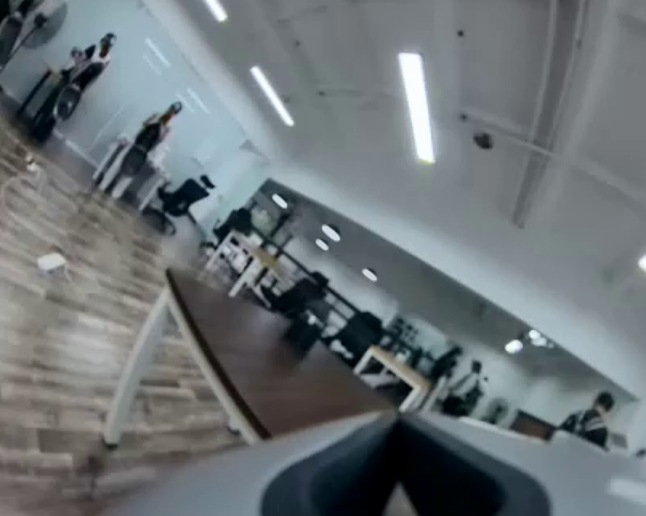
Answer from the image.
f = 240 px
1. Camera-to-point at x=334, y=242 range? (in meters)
6.02
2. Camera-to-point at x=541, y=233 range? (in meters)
2.45
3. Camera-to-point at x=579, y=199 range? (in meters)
1.70
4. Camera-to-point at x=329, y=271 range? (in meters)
6.11
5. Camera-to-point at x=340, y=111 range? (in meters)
4.37
